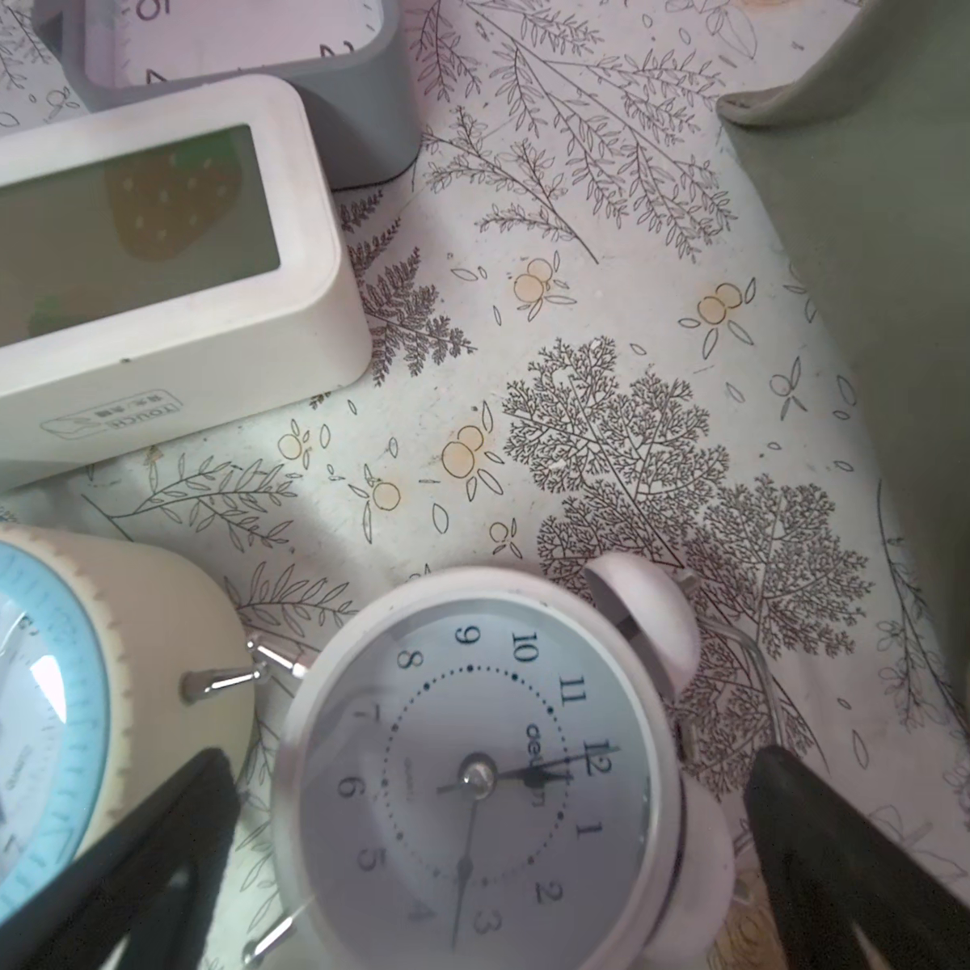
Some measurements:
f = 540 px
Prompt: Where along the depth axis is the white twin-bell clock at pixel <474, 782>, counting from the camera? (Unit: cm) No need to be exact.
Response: 10

